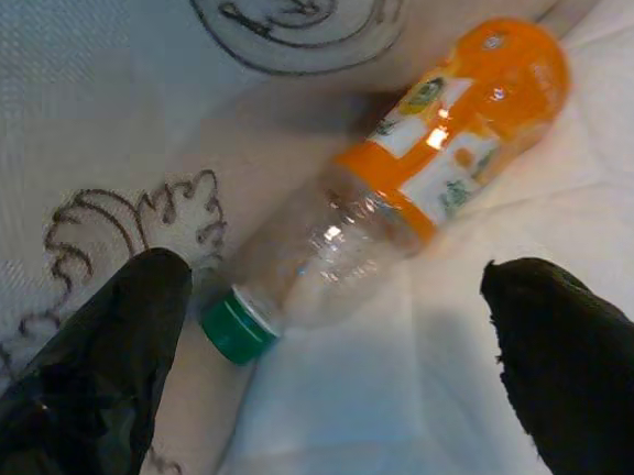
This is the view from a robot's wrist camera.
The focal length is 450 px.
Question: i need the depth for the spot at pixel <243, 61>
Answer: 4.9 inches

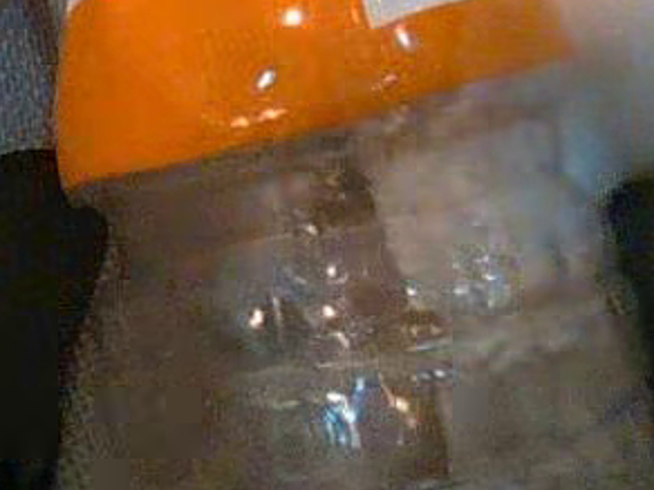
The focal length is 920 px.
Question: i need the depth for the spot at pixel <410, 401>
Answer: 3.1 inches

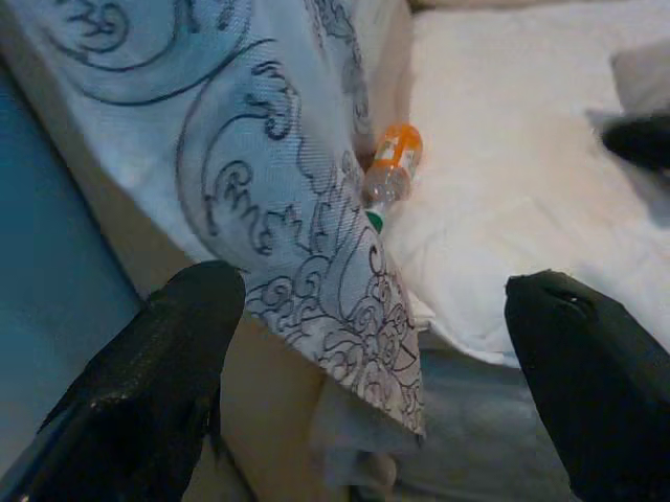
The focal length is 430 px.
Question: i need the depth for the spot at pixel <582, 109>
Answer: 24.2 inches

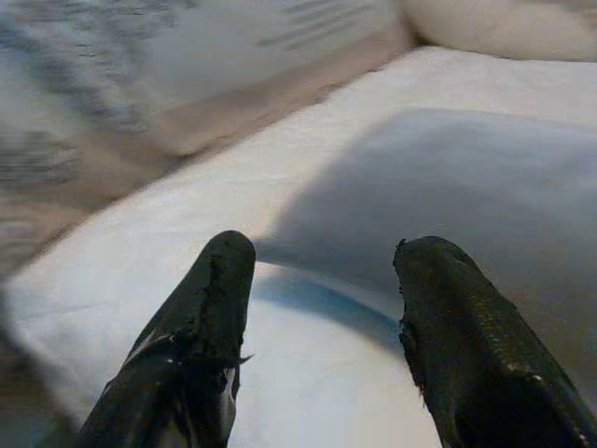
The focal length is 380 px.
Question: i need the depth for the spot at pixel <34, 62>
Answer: 15.9 inches

